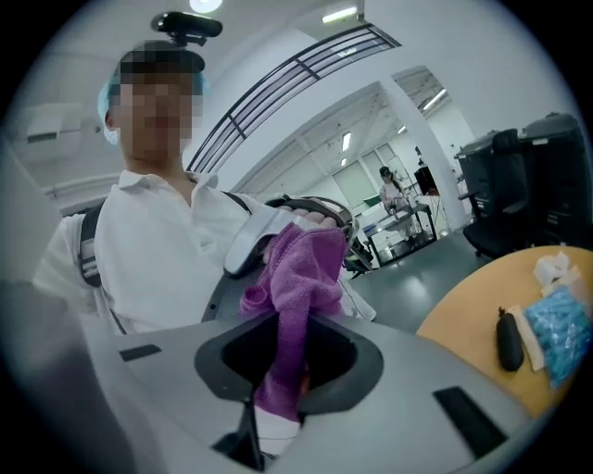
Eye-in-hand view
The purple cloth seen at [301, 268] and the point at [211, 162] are 3.08 m apart.
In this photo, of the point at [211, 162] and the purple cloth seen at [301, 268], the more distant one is the point at [211, 162].
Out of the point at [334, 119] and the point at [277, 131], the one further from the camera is the point at [334, 119].
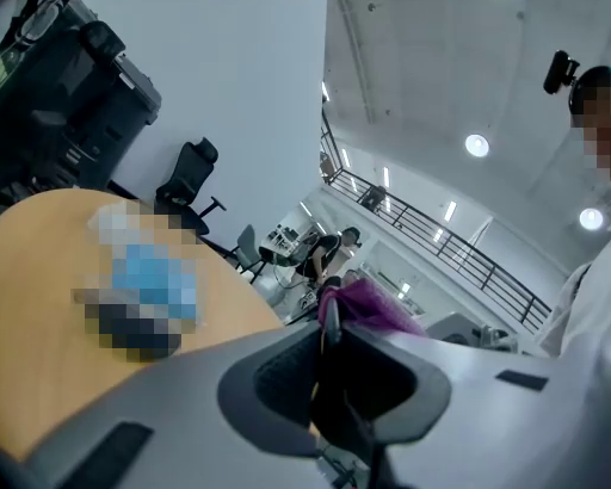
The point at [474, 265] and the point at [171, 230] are 5.03 m apart.
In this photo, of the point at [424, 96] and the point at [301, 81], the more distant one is the point at [424, 96].
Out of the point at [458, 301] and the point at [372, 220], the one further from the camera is the point at [372, 220].
